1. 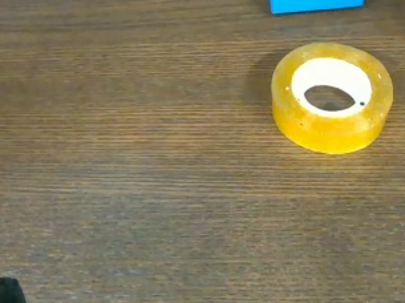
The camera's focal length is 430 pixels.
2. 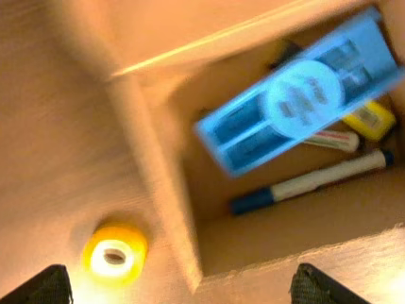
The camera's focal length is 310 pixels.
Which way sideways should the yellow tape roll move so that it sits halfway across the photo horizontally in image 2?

Right.

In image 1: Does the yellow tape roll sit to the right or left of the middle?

Right.

